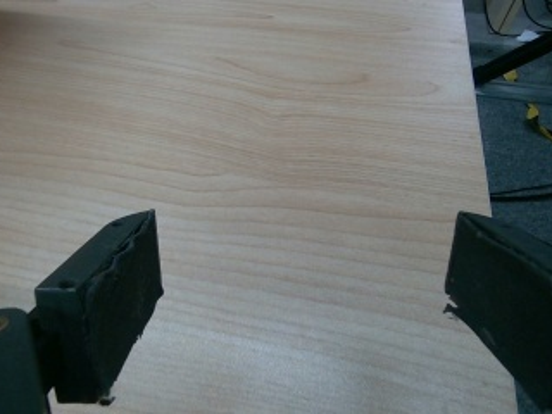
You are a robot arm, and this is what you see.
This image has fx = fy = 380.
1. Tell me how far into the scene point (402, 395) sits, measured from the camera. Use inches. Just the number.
5.1
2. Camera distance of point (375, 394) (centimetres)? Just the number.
12.9
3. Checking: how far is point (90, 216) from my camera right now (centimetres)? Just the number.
17.4
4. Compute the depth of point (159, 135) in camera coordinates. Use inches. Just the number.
8.1
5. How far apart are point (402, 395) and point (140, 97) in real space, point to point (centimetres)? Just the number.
20.6
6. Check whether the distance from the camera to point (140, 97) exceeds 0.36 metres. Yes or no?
no
